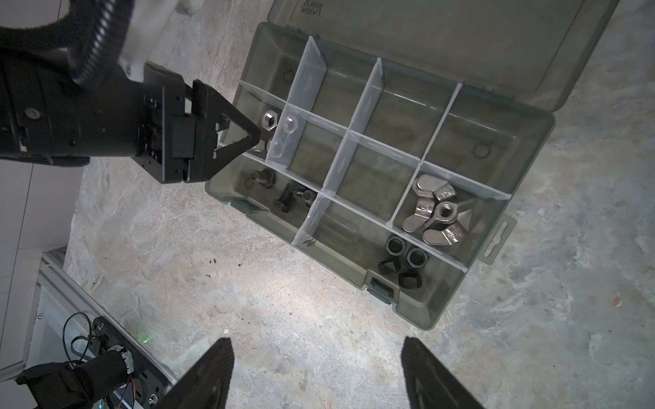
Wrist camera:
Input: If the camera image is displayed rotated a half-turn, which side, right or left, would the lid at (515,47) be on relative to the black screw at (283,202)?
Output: left
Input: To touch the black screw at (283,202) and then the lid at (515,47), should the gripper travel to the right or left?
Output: right
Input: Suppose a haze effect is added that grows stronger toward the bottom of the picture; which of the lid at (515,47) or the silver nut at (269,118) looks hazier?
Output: the silver nut
